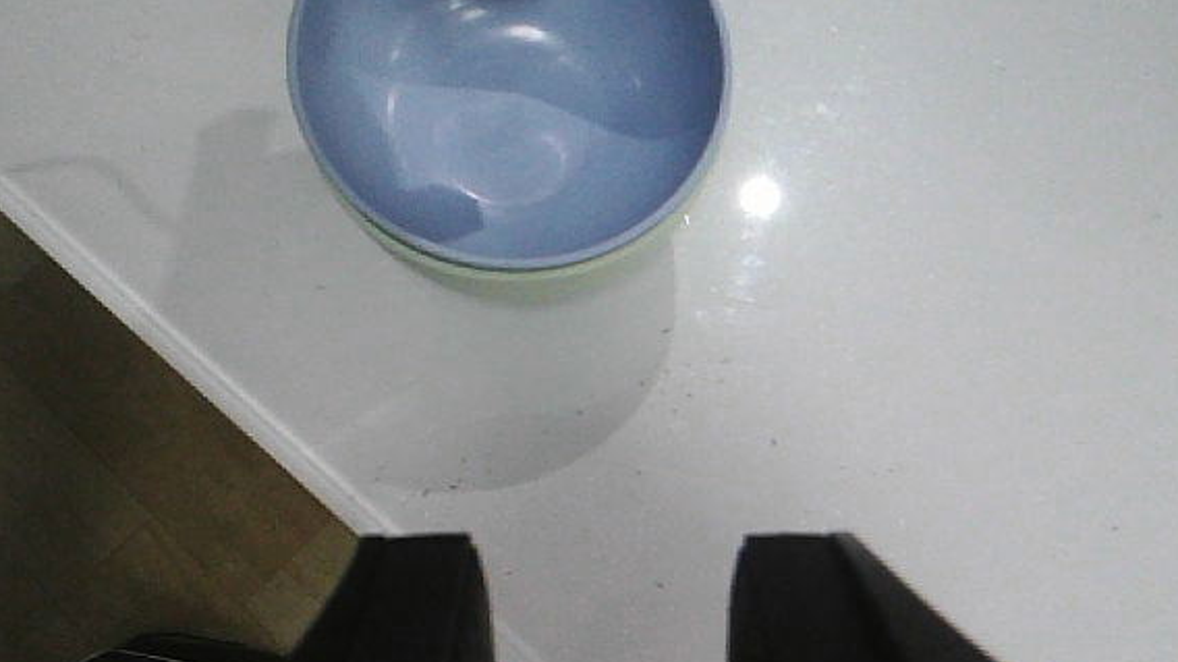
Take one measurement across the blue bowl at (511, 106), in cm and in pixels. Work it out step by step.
Physical size ≈ 13.2 cm
Opposite edges: (292, 95), (724, 52)
Size in pixels = √((724 − 292)² + (95 − 52)²) = 434 px
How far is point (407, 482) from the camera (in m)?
0.332
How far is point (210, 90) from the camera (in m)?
0.394
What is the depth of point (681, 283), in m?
0.364
